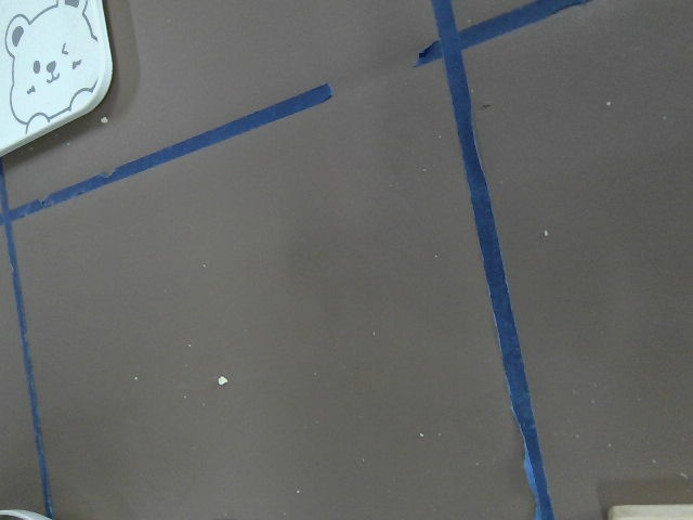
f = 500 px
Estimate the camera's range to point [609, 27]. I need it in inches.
9.2 inches

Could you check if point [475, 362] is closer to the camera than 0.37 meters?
Yes

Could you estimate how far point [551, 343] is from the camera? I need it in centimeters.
24.8 centimeters

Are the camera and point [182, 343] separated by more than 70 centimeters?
No

